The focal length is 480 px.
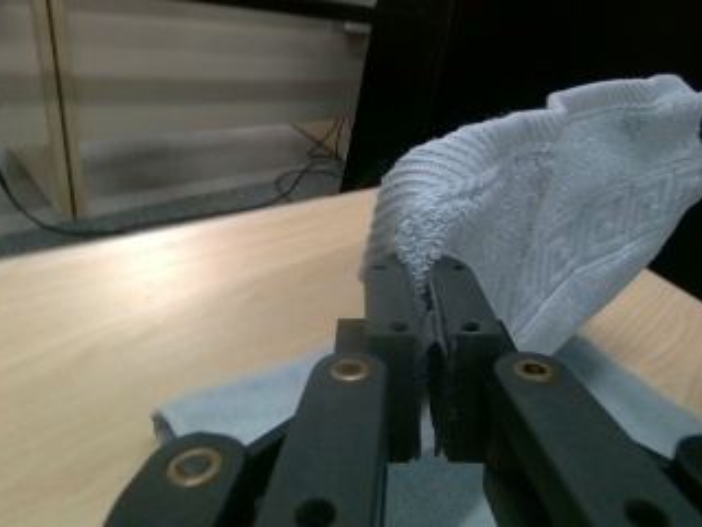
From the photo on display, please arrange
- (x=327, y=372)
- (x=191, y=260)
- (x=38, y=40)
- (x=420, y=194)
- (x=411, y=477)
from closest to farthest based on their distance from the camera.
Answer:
(x=327, y=372), (x=420, y=194), (x=411, y=477), (x=191, y=260), (x=38, y=40)

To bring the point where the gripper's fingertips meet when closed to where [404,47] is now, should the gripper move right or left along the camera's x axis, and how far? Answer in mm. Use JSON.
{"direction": "right", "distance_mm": 140}

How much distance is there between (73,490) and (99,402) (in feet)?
0.168

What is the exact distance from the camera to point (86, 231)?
1392mm

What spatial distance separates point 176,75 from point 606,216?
4.719 feet

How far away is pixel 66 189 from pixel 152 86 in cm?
37.7

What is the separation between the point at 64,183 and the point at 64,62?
12.90 inches

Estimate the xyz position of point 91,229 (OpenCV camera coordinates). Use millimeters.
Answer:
(-752, -99, 1403)

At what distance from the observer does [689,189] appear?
263 mm

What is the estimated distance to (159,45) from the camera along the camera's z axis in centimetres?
132.1

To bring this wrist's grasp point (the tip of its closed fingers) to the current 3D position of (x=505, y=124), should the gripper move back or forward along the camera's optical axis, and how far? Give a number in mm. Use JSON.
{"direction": "forward", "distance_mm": 64}

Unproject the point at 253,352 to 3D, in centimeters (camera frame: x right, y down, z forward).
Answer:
(-6.6, 6.1, 32.8)

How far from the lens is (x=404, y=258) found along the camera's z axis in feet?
0.409

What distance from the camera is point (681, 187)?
0.259 m

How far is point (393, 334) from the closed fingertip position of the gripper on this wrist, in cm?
3.4

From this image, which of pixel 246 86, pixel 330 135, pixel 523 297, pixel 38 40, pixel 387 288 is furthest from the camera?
pixel 330 135

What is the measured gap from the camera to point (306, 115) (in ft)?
6.093

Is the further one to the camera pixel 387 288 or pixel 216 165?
pixel 216 165

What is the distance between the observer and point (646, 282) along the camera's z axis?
1.781 ft

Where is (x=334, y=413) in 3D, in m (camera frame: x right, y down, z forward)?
(-0.002, 0.020, 0.062)

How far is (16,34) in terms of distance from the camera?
1.077m

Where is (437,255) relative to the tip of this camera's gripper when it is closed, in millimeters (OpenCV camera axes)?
(10, -10, 16)

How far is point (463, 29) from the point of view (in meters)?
1.335

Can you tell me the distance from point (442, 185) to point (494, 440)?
8.9 cm

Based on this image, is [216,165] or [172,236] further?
[216,165]

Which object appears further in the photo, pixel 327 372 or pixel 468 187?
pixel 468 187

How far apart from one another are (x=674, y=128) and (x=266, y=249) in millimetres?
311
